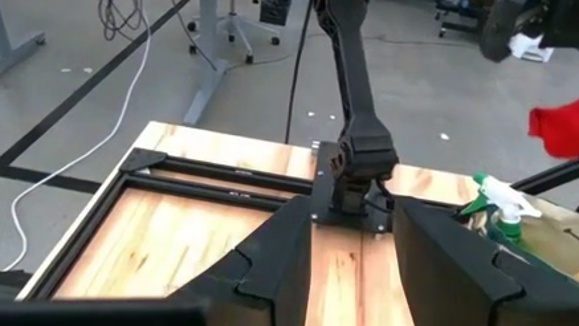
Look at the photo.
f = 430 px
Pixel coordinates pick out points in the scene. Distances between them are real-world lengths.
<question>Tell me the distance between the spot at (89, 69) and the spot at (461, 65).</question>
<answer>2.65 meters</answer>
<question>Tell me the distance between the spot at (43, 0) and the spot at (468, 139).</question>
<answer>3.25 meters</answer>
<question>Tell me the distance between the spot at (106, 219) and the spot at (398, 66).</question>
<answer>2.82 meters</answer>
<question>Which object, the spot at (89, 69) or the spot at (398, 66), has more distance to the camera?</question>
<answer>the spot at (398, 66)</answer>
